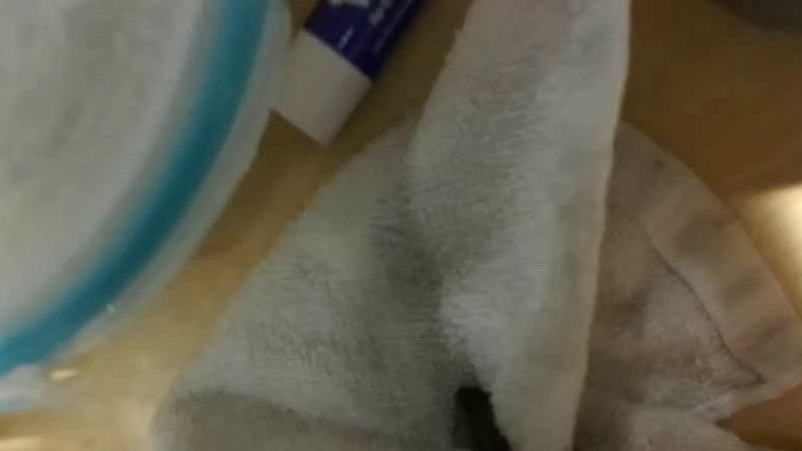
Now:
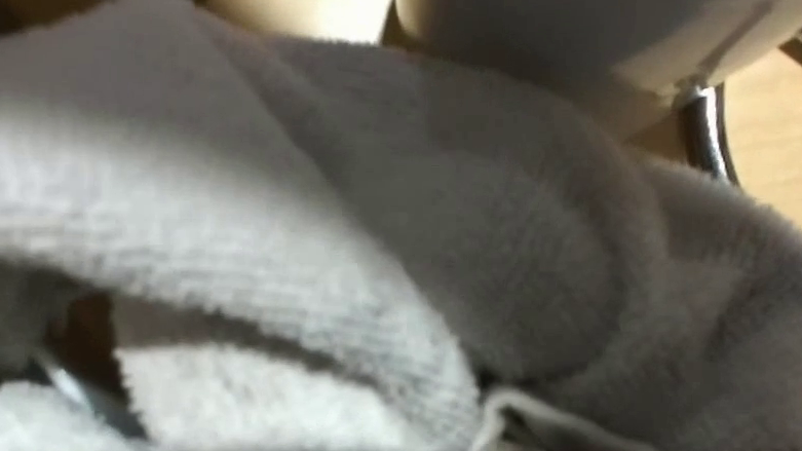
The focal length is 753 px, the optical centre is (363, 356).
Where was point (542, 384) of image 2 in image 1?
moved
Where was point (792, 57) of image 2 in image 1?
out of view
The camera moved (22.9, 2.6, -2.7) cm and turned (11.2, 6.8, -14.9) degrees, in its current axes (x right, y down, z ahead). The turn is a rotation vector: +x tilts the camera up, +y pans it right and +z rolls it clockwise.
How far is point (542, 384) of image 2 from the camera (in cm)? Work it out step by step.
In image 1: it moved, so can't triangulate
Depth by eye: about 12.1 cm
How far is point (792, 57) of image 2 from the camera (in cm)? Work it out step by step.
In image 1: out of view, so can't triangulate
Depth by eye: about 21.9 cm
